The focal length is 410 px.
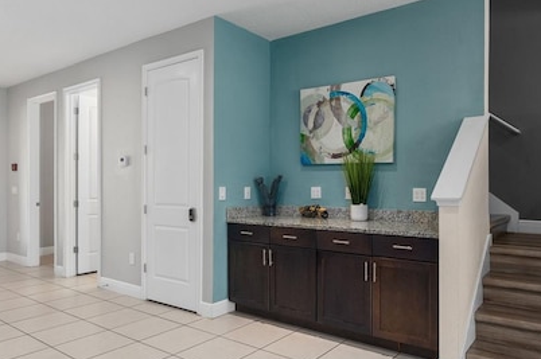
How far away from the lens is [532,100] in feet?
13.5

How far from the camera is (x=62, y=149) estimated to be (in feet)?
18.5

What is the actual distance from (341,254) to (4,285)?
174 inches

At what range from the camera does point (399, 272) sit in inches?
113

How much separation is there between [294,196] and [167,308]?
1.69m

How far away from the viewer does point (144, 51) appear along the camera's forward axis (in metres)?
4.55

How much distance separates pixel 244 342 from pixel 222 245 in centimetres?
97

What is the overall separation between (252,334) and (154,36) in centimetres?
319

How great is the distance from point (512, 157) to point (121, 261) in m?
4.53

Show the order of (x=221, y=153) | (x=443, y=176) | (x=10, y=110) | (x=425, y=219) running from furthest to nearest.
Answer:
(x=10, y=110), (x=221, y=153), (x=425, y=219), (x=443, y=176)

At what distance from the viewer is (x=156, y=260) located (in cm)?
436

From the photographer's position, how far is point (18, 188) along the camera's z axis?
6.79 meters

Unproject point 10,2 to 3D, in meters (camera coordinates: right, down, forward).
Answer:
(-2.20, -1.52, 3.69)

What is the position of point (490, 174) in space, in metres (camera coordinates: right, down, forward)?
(2.50, -0.06, 4.36)

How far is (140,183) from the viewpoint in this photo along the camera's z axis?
14.9 ft

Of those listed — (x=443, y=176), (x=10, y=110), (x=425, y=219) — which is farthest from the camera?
(x=10, y=110)

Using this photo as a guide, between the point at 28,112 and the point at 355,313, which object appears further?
the point at 28,112

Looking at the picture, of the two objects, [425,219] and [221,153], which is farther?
[221,153]

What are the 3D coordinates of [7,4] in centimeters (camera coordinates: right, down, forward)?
(-225, -152, 375)

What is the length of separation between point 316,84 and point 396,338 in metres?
2.44

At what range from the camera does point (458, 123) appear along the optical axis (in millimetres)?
3141

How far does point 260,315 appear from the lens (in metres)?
3.88
